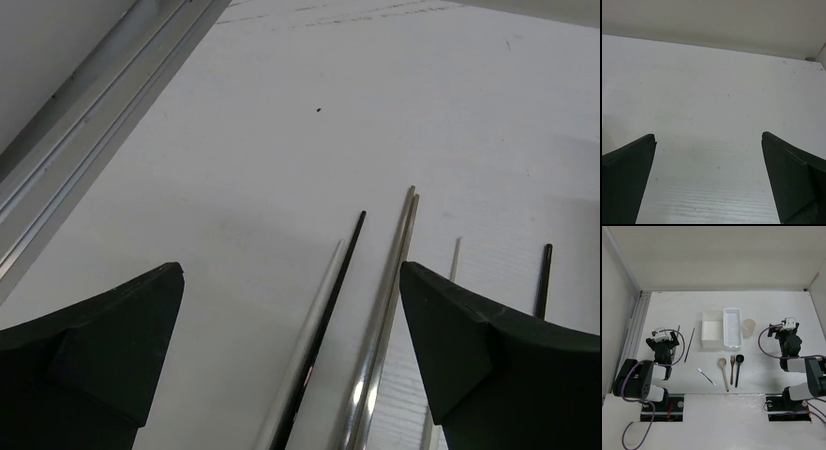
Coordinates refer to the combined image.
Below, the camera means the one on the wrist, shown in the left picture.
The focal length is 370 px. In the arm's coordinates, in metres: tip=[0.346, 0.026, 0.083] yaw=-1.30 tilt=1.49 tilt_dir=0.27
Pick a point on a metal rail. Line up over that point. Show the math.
Metal rail: at (84, 131)
Going straight down, the gripper lands at: (287, 330)
Offset right in the image ≈ -0.173 m
Offset up in the image ≈ 0.167 m
Image right, in the arm's axes = (cos(yaw), sin(yaw)) = (cos(-1.30), sin(-1.30)) = (0.267, -0.964)
Image up, in the arm's axes = (-sin(yaw), cos(yaw)) = (0.964, 0.267)
Move = offset right * image right + offset up * image up = -0.173 * (0.267, -0.964) + 0.167 * (0.964, 0.267) = (0.115, 0.211) m
New position = tip + move = (0.346, 0.026) + (0.115, 0.211) = (0.461, 0.237) m
Distance to move = sqrt(0.115^2 + 0.211^2) = 0.240 m
Lined up already (within 0.02 m)? 0.240 >= 0.02, so no
